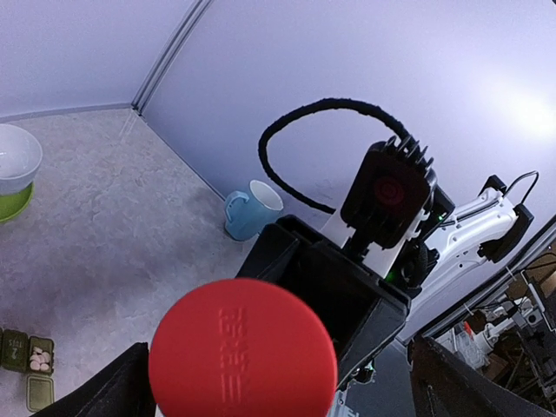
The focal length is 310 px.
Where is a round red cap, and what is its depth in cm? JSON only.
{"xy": [240, 347], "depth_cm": 7.1}
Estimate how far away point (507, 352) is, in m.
2.657
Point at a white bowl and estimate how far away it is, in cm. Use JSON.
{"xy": [20, 147], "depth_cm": 32.9}
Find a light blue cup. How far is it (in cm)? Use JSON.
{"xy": [257, 208], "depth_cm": 56.8}
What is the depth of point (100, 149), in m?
0.529
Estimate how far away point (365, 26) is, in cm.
56.8
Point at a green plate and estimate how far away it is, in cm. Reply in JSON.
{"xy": [12, 204], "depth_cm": 31.2}
